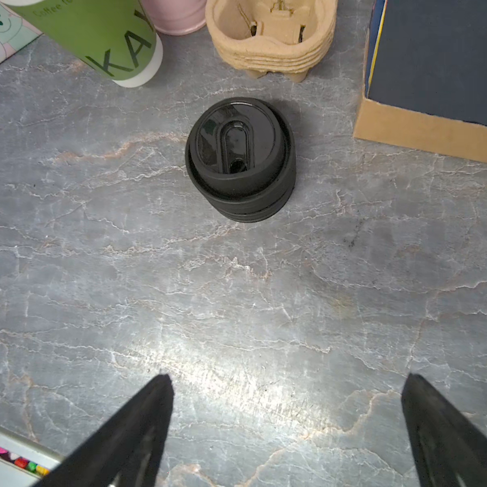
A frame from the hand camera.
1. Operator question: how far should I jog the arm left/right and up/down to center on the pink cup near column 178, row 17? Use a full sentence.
Lining up the fingers on the pink cup near column 178, row 17 means moving them 0.110 metres left and 0.150 metres up.
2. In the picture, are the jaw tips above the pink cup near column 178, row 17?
No.
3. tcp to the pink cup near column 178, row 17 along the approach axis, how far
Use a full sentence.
Ignoring sideways offset, the pink cup near column 178, row 17 is ahead of the fingertips along the approach axis by 0.275 metres.
